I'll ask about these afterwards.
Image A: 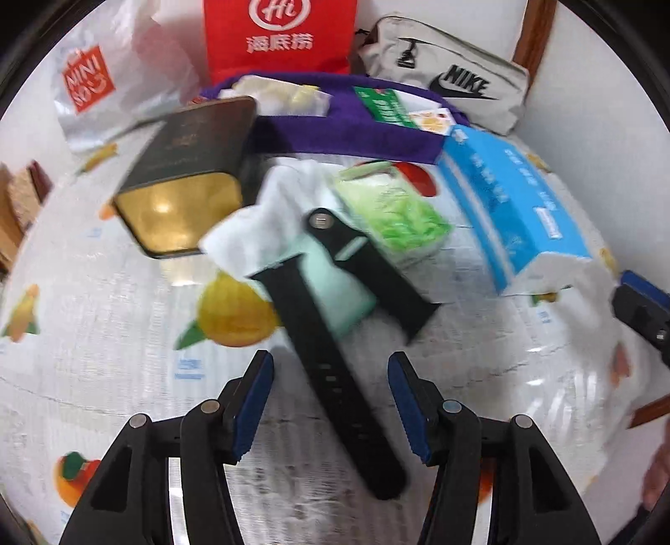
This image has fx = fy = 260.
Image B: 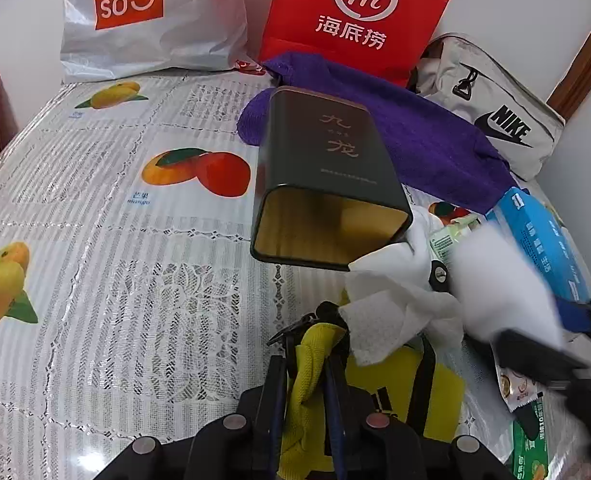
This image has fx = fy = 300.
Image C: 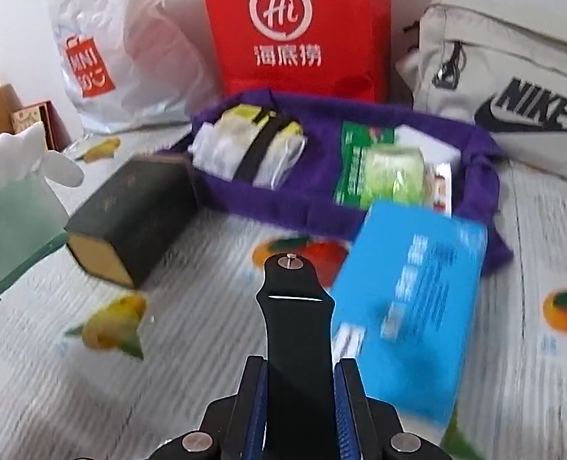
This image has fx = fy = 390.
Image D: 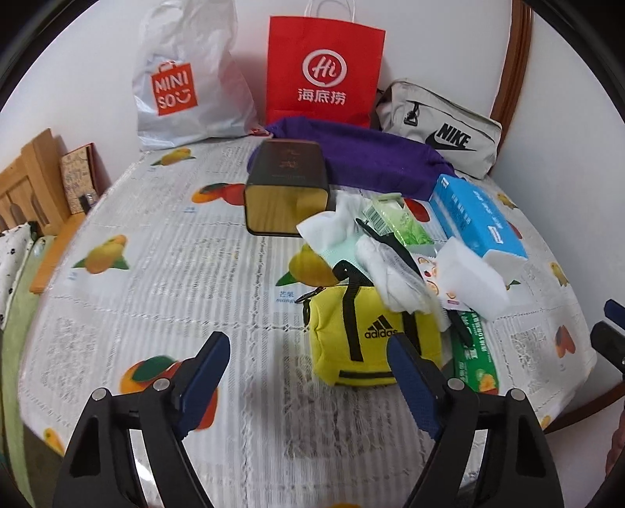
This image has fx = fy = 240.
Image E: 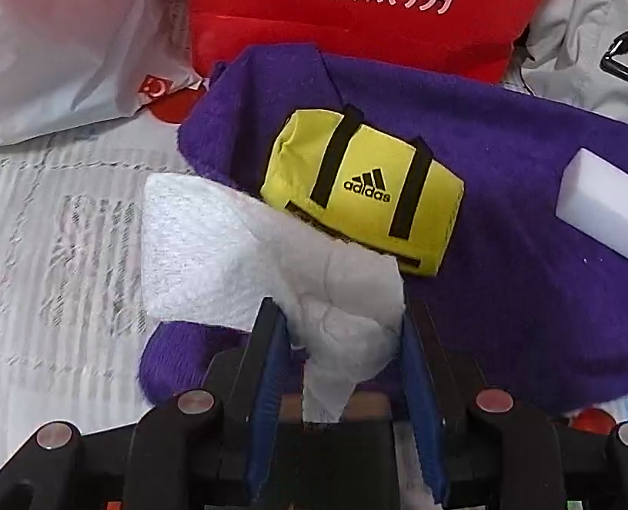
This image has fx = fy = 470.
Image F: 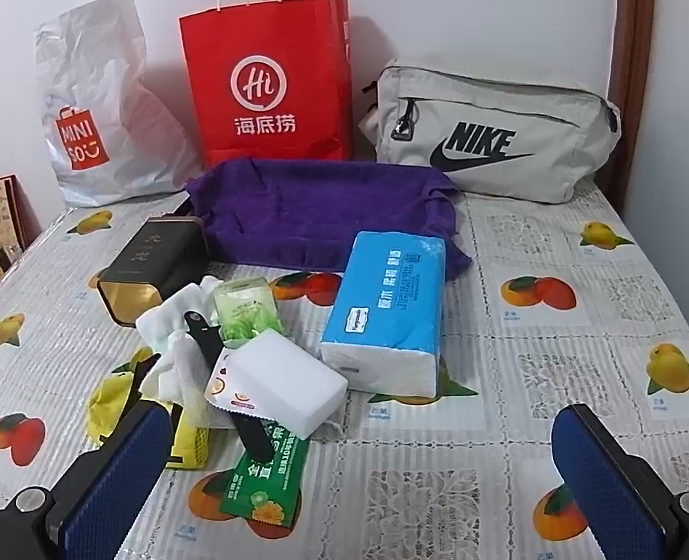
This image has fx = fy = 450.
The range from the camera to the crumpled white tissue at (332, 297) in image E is 4.6 inches.
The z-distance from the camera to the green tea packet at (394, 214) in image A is 5.8 inches.
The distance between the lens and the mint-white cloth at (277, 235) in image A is 5.1 inches.
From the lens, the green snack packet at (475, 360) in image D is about 6.7 inches away.
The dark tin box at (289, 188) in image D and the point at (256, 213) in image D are 1.7 inches apart.
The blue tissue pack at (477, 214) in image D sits 9.1 inches from the camera.
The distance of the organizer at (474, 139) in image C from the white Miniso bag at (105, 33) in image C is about 18.9 inches.
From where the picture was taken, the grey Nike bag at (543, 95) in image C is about 13.4 inches away.
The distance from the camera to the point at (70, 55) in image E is 8.2 inches.
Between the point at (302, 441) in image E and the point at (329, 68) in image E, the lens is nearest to the point at (302, 441) in image E.
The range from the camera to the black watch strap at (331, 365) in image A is 4.7 inches.
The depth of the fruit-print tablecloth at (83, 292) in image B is 5.2 inches.
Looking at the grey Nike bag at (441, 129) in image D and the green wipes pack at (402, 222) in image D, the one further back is the grey Nike bag.
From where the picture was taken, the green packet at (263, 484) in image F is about 11.5 inches away.
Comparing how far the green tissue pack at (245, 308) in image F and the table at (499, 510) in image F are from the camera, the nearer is the table.
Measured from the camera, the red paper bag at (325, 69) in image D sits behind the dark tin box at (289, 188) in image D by 5.6 inches.
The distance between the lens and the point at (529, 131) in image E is 12.2 inches.
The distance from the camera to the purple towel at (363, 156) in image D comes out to 15.6 inches.
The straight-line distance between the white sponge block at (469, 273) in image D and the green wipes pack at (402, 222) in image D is 3.5 inches.
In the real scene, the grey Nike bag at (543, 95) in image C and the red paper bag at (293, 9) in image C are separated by 12.3 inches, point to point.
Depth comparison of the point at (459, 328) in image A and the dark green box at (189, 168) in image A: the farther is the point at (459, 328) in image A.
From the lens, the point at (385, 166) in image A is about 6.7 inches away.
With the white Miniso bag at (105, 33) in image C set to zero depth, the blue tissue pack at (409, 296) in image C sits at -8.8 inches.
